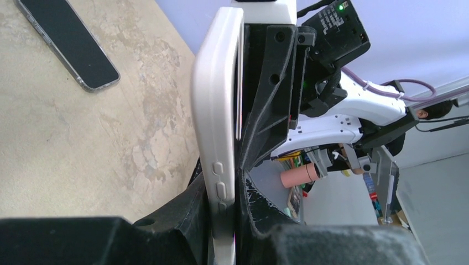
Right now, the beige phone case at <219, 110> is 85mm from the gripper tips.
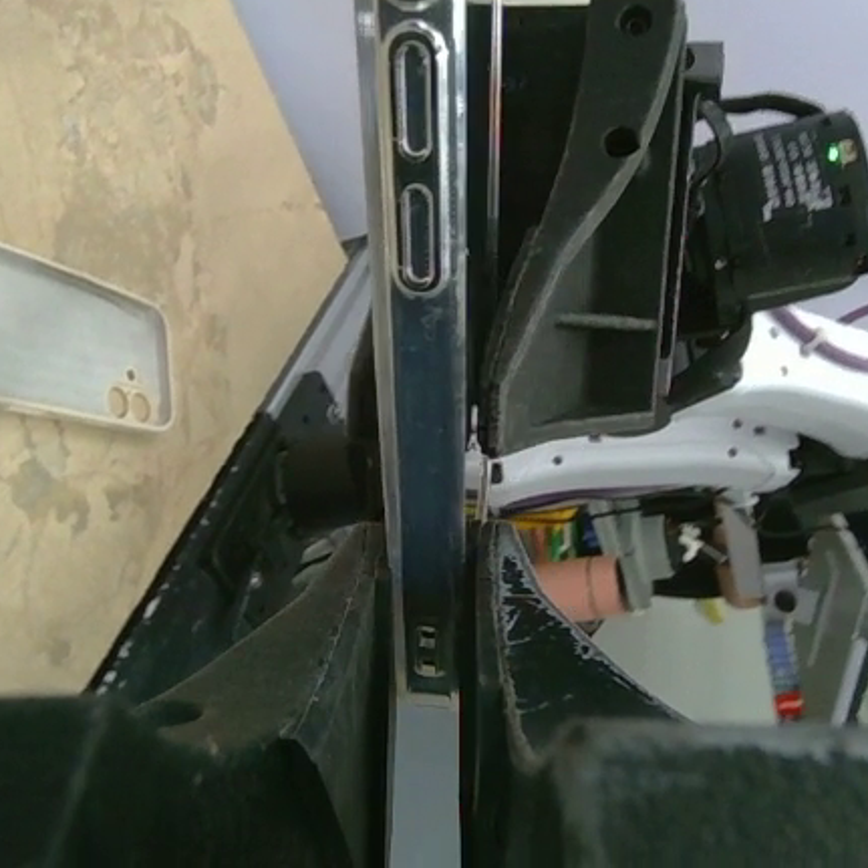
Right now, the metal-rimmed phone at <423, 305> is 58mm from the gripper tips.
